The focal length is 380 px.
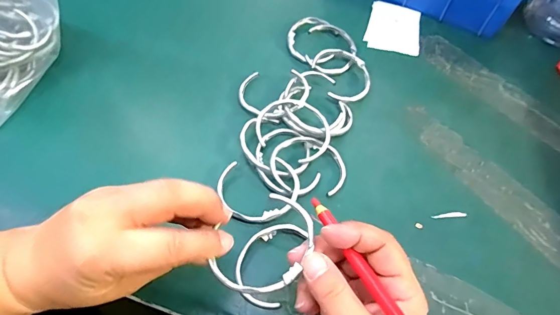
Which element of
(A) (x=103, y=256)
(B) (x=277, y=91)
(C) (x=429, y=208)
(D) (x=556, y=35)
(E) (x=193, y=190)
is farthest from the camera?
(D) (x=556, y=35)

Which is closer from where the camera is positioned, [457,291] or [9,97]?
[457,291]

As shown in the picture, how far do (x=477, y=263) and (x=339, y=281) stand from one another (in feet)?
0.494

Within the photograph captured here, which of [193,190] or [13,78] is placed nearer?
[193,190]

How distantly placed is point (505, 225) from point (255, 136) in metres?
0.230

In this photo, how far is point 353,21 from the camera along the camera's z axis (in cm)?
44.2

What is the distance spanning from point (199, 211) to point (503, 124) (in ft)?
1.049

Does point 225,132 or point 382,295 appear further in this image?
point 225,132

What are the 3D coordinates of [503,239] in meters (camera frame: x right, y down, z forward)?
(0.187, 0.069, 0.317)

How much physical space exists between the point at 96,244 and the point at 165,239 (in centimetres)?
3.3

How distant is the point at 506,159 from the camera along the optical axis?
0.358 metres

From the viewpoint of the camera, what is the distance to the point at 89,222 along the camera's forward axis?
19.2cm

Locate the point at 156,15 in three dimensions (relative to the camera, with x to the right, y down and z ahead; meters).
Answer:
(-0.145, -0.166, 0.443)

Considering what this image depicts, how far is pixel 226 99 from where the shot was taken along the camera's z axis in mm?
375

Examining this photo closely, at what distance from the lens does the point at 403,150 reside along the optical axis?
359 millimetres

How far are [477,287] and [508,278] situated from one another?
28mm

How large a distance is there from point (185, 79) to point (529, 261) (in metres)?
0.353

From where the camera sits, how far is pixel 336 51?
401 millimetres

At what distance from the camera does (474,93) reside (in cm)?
39.6

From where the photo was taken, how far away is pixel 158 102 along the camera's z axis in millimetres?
371

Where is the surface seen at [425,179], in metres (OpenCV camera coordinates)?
(0.132, 0.020, 0.344)

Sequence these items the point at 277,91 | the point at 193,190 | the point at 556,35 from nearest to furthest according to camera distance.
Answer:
the point at 193,190, the point at 277,91, the point at 556,35

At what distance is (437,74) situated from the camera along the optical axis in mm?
408
